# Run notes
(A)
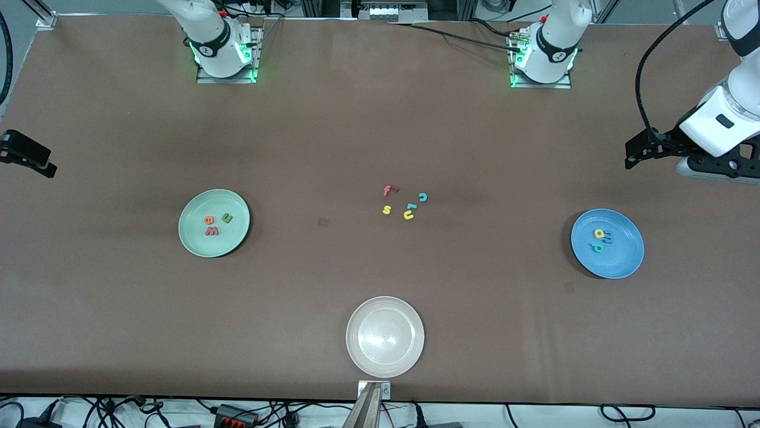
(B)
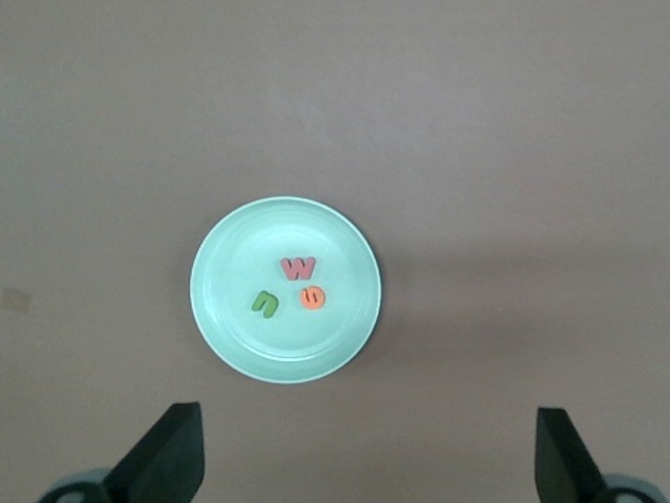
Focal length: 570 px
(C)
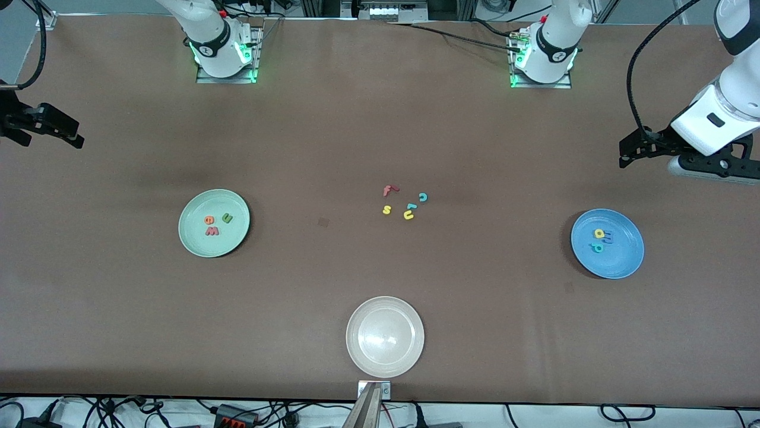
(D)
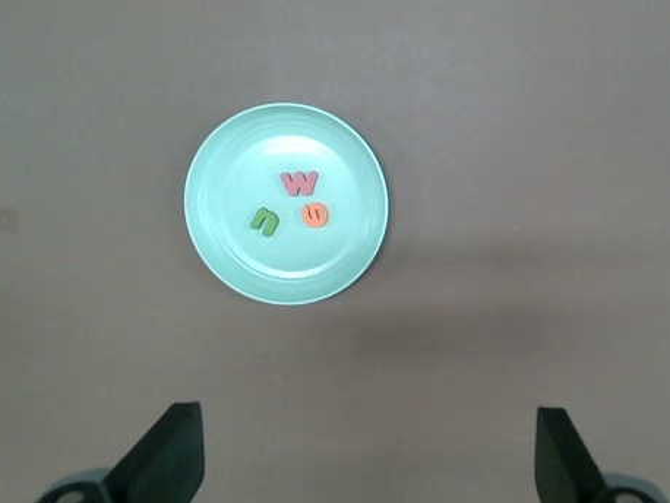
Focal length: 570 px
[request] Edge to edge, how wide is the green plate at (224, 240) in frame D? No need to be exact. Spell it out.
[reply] Twenty centimetres.
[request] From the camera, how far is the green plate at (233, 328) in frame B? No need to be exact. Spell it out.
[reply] Sixty-one centimetres.
